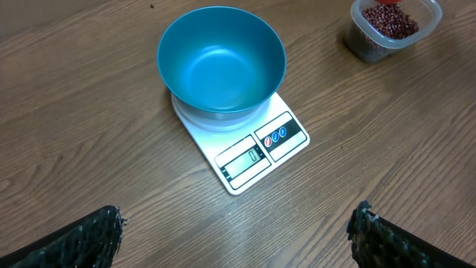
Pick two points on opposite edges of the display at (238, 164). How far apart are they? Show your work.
Real size ≈ 5.0 cm
Edge pixels: (228, 172), (256, 153)
Apparent size = sqrt((256 - 228)^2 + (172 - 153)^2) = 34 px
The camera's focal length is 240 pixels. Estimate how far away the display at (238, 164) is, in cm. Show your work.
Distance from the camera = focal length * real size / apparent size = 240 * 5.0 / 34 = 35.3 cm
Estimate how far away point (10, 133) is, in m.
0.351
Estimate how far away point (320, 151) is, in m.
0.388
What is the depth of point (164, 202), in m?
0.336
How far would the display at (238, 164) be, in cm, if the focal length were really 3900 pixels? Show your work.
Distance from the camera = focal length * real size / apparent size = 3900 * 5.0 / 34 = 573.5 cm
